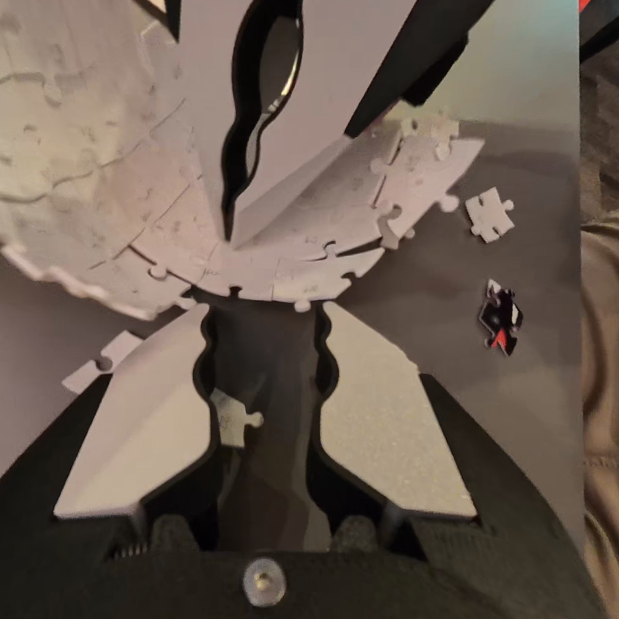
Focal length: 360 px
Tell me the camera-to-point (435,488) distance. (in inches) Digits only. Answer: 2.6
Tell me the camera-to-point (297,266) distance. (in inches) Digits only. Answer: 6.0
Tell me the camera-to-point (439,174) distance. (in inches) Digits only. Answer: 5.7
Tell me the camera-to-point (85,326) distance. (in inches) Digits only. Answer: 4.8
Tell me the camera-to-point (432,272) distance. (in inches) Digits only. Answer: 7.9
